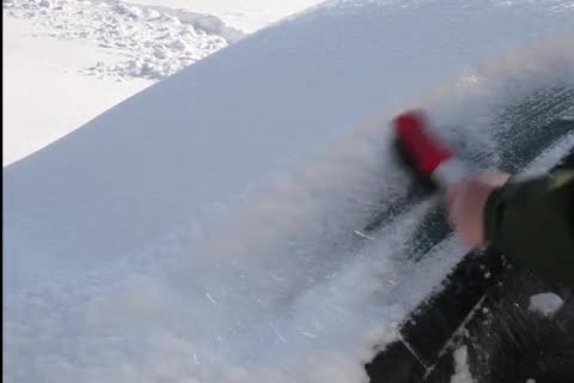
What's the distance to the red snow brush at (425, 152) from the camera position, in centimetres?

Around 286.5 centimetres

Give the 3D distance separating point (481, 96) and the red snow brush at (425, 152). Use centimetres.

Around 29.2 centimetres

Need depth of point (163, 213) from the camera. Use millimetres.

Around 2971 millimetres

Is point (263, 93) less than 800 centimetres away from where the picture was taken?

Yes

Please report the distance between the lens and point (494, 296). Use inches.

Around 105.6 inches

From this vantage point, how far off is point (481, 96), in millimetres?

Around 3058 millimetres

